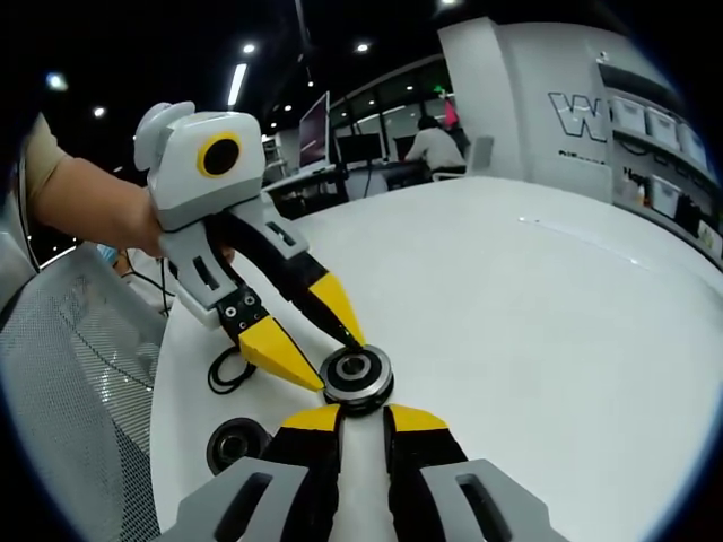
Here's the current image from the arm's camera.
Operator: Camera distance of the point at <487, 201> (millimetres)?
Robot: It's 484 mm away.
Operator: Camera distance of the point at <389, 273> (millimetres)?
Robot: It's 255 mm away.
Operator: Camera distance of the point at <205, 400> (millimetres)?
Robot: It's 137 mm away.
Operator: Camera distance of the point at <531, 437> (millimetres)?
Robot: It's 83 mm away.
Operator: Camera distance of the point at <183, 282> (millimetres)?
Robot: It's 101 mm away.
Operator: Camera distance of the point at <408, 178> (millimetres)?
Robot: It's 1940 mm away.
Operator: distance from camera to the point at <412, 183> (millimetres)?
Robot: 1979 mm, roughly.
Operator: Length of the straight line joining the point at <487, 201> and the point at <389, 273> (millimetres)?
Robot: Looks like 397 mm.
